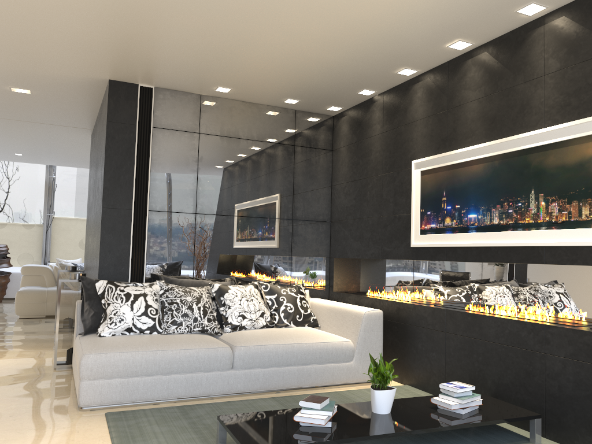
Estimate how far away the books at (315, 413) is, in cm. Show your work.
Edges: (296, 413), (336, 413)
Physical size ≈ 23.4 cm
Size in pixels = 336 - 296 = 40 px
Focal length ≈ 510 px
Depth = focal length · physical size / size in pixels = 510 · 23.4 / 40 = 298.4 cm
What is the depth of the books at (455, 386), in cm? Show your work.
Edges: (439, 387), (475, 387)
Physical size ≈ 23.8 cm
Size in pixels = 475 - 439 = 36 px
Depth = focal length · physical size / size in pixels = 510 · 23.8 / 36 = 337.2 cm
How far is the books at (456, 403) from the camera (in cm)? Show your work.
Edges: (431, 401), (482, 402)
Physical size ≈ 33.9 cm
Size in pixels = √((482 - 431)² + (402 - 401)²) = 51 px
Depth = focal length · physical size / size in pixels = 510 · 33.9 / 51 = 339.0 cm
